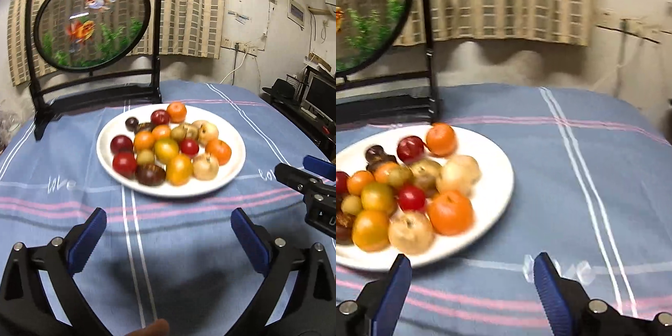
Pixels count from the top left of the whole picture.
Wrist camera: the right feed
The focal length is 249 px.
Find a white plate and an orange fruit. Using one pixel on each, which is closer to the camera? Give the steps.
White plate: at (495, 174), depth ~ 29.2 cm
Orange fruit: at (451, 212), depth ~ 22.4 cm
Compare the depths: 22.4 < 29.2
Closer: orange fruit
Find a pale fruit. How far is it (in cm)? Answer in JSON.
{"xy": [411, 232], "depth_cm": 20.9}
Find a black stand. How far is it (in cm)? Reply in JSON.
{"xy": [343, 8], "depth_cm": 29.5}
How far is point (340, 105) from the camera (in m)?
0.42
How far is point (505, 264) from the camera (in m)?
0.22
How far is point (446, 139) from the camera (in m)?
0.33
